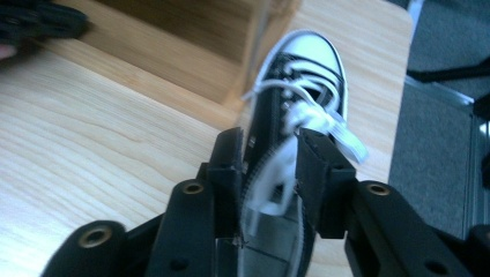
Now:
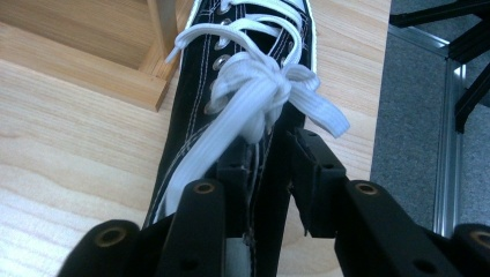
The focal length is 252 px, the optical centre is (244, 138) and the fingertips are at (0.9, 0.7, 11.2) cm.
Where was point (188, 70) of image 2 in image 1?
[261, 109]
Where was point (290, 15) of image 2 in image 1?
[331, 78]
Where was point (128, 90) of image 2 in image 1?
[214, 118]
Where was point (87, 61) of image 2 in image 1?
[188, 96]
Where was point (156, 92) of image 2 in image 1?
[231, 121]
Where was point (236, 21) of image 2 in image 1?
[294, 79]
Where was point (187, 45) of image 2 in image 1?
[261, 92]
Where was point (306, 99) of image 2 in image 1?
[340, 131]
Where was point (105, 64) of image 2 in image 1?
[200, 99]
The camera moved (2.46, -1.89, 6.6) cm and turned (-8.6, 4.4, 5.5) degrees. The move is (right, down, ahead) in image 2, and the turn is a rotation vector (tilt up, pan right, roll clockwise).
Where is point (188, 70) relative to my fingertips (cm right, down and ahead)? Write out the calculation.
In image 1: (261, 109)
Lens distortion: small
Without the rotation = (261, 109) rotated by (8.6, -4.4, -5.5) degrees = (237, 69)
Parallax in x = 237 − 188 = 49 px
Pixels from centre = 237 − 244 = -7 px
Depth = (focal length × move right − pixels from centre × move ahead) ÷ parallax = (252 × 2.46 − (-7) × 6.6) ÷ 49 = (619.92 − (-46.2)) ÷ 49 = 666.12 ÷ 49 = 13.6 cm
Right of the camera = (x − centre x) × depth ÷ focal length = (188 − 244) × 13.6 ÷ 252 = -3.0 cm
Down from the camera = (y − centre y) × depth ÷ focal length = (70 − 138) × 13.6 ÷ 252 = -3.7 cm
Offset = (right, down, depth) − fingertips = (-3.0, -3.7, 13.6) − (0.9, 0.7, 11.2) = (-3.9, -4.4, 2.4) cm
Between the fingers? no
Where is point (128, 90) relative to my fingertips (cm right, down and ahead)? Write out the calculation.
In image 1: (214, 118)
Lens distortion: small
Without the rotation = (214, 118) rotated by (8.6, -4.4, -5.5) degrees = (190, 83)
Parallax in x = 190 − 128 = 62 px
Pixels from centre = 190 − 244 = -54 px
Depth = (focal length × move right − pixels from centre × move ahead) ÷ parallax = (252 × 2.46 − (-54) × 6.6) ÷ 62 = (619.92 − (-356.4)) ÷ 62 = 976.32 ÷ 62 = 15.7 cm
Right of the camera = (x − centre x) × depth ÷ focal length = (128 − 244) × 15.7 ÷ 252 = -7.2 cm
Down from the camera = (y − centre y) × depth ÷ focal length = (90 − 138) × 15.7 ÷ 252 = -3.0 cm
Offset = (right, down, depth) − fingertips = (-7.2, -3.0, 15.7) − (0.9, 0.7, 11.2) = (-8.1, -3.7, 4.5) cm
Between the fingers? no
